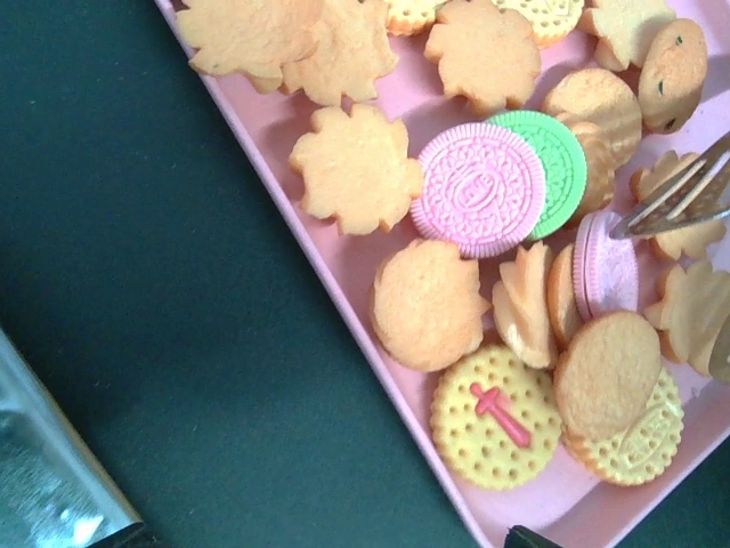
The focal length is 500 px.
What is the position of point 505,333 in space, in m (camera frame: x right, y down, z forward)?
(0.043, 0.018, 0.156)

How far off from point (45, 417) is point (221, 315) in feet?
0.181

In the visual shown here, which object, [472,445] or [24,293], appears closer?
[24,293]

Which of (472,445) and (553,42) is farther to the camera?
(553,42)

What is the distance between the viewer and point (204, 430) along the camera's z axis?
5.73 inches

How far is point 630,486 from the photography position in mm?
181

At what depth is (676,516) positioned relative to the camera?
0.195 metres

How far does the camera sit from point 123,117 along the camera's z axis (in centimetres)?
14.9

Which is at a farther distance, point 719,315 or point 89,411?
point 719,315

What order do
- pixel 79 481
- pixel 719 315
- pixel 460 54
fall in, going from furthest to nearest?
pixel 719 315
pixel 460 54
pixel 79 481

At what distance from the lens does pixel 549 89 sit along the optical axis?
0.199 meters

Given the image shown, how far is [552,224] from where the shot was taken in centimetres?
16.9

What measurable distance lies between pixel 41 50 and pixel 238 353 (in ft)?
0.363

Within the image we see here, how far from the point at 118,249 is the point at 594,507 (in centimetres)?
18.1

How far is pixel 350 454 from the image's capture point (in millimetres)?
159

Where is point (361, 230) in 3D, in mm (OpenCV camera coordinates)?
(-2, -13, 152)

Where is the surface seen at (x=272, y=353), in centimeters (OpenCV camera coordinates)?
(-3.0, 2.5, 15.5)

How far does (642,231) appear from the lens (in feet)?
0.531

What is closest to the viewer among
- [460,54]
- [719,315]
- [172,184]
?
[172,184]

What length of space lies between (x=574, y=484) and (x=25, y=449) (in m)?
0.176

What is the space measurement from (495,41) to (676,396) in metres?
0.142

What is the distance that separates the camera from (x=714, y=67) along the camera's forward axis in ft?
0.747

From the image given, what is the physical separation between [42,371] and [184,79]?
3.91 inches
